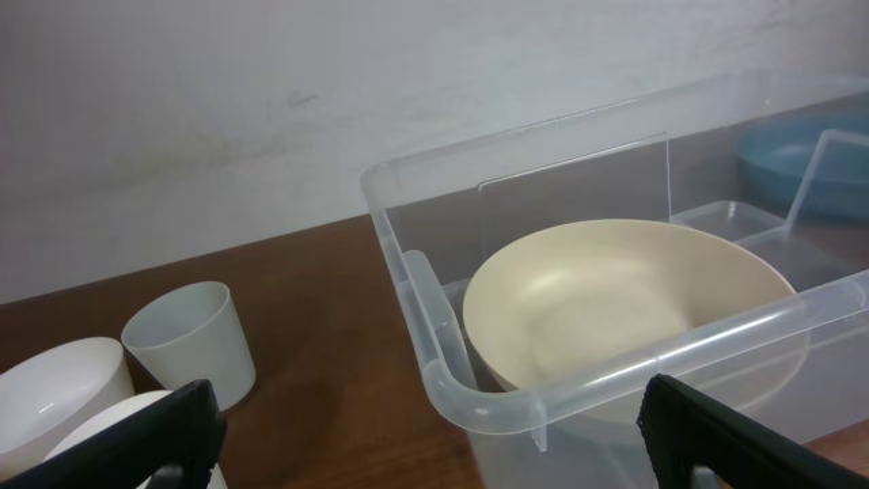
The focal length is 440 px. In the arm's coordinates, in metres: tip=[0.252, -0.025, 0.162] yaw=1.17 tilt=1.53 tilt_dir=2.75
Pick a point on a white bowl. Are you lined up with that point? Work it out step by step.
White bowl: pixel (59, 387)
Spot straight below the gripper: below the image
Offset right in the image ~ -0.350 m
Offset up in the image ~ 0.197 m
Image right, in the arm's axes = (cos(yaw), sin(yaw)) = (cos(1.17), sin(1.17)) = (0.390, 0.921)
Image up, in the arm's axes = (-sin(yaw), cos(yaw)) = (-0.921, 0.390)
Move = offset right * image right + offset up * image up = -0.350 * (0.390, 0.921) + 0.197 * (-0.921, 0.390) = (-0.318, -0.246) m
Target = tip + move = (0.252, -0.025) + (-0.318, -0.246) = (-0.066, -0.271) m
Length of the move = sqrt((-0.318)**2 + (-0.246)**2) = 0.402 m
Lined up (within 0.02 m)? 0.402 >= 0.02, so no
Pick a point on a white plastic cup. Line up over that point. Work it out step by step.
White plastic cup: pixel (209, 351)
Spot straight below the gripper: below the image
Offset right in the image ~ -0.182 m
Offset up in the image ~ 0.167 m
Image right, in the arm's axes = (cos(yaw), sin(yaw)) = (cos(1.17), sin(1.17)) = (0.390, 0.921)
Image up, in the arm's axes = (-sin(yaw), cos(yaw)) = (-0.921, 0.390)
Move = offset right * image right + offset up * image up = -0.182 * (0.390, 0.921) + 0.167 * (-0.921, 0.390) = (-0.225, -0.102) m
Target = tip + move = (0.252, -0.025) + (-0.225, -0.102) = (0.027, -0.127) m
Length of the move = sqrt((-0.225)**2 + (-0.102)**2) = 0.247 m
Lined up already (within 0.02 m)? 0.247 >= 0.02, so no
